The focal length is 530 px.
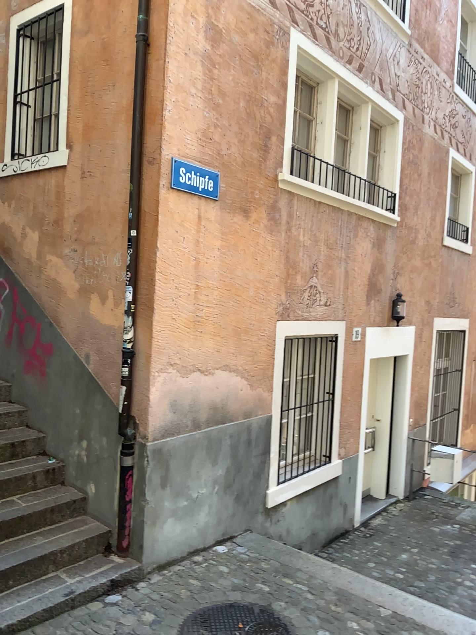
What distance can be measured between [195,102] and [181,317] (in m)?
1.60

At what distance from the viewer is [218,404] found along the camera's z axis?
14.3 feet

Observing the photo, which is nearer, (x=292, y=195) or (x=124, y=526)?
(x=124, y=526)

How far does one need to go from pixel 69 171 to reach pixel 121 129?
71cm

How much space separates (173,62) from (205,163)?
73 centimetres

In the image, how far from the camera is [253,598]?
356 cm

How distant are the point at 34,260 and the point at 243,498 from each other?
2.81 metres

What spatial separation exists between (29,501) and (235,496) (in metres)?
1.70

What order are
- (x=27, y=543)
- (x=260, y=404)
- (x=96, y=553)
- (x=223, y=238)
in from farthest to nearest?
(x=260, y=404), (x=223, y=238), (x=96, y=553), (x=27, y=543)

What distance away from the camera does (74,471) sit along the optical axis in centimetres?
415

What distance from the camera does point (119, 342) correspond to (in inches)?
154

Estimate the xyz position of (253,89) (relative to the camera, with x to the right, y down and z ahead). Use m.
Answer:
(0.12, -1.89, 4.41)

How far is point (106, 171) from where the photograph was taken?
4051 millimetres

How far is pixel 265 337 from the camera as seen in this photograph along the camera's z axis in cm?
481

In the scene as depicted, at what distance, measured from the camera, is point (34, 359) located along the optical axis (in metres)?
4.64

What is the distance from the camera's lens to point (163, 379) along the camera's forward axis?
12.6ft

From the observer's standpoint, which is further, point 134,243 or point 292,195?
point 292,195

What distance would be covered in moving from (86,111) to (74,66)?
448 millimetres

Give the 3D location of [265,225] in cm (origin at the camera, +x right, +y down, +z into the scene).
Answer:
(23, -79, 467)

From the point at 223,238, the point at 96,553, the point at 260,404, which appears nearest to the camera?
the point at 96,553

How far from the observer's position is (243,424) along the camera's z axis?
183 inches

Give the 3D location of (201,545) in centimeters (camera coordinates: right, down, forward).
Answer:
(-31, 185, 425)

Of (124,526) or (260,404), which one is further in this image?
(260,404)
